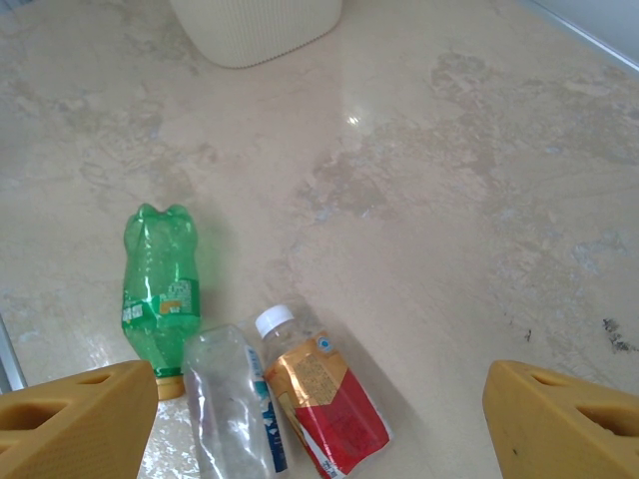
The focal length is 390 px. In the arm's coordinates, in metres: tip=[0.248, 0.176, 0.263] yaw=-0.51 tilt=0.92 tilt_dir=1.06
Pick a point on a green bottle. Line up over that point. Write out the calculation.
Green bottle: at (161, 298)
Spot straight below the gripper: (320, 411)
Error right in the picture ≈ -0.126 m
Error up in the picture ≈ 0.081 m
Picture right, in the arm's axes = (cos(yaw), sin(yaw)) = (cos(-0.51), sin(-0.51)) = (0.873, -0.488)
Picture up, in the arm's axes = (-sin(yaw), cos(yaw)) = (0.488, 0.873)
Move = error right × picture right + error up × picture up = -0.126 × (0.873, -0.488) + 0.081 × (0.488, 0.873) = (-0.070, 0.132) m
New position = tip + move = (0.248, 0.176) + (-0.070, 0.132) = (0.178, 0.308) m
Distance to move = √((-0.070)² + 0.132²) = 0.149 m
Lined up already (within 0.02 m)? 0.149 ≥ 0.02, so no
